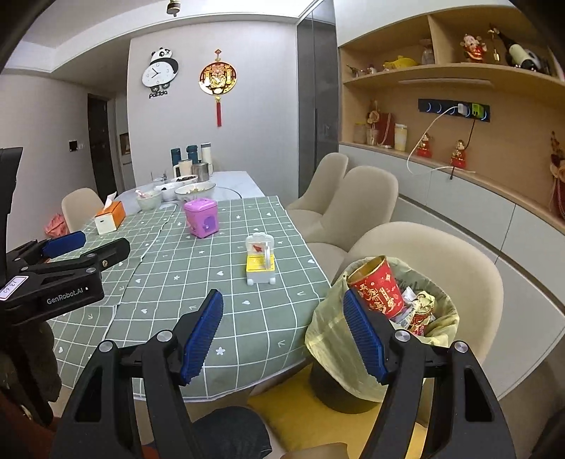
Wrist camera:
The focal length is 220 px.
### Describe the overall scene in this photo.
This is an indoor dining area with a cloth-covered table, several padded chairs, and a wall of cabinets with open shelves. Black gripper arms with blue pads reach in from the edges of the view. A lined bin full of trash sits beside the table.

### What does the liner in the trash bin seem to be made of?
Thin plastic

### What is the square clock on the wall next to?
The clock isn't square; it's round with a panda design, and it's next to a red and gold hanging ornament.

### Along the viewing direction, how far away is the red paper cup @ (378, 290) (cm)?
28.3 cm

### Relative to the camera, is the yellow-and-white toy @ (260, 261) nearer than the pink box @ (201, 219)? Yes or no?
yes

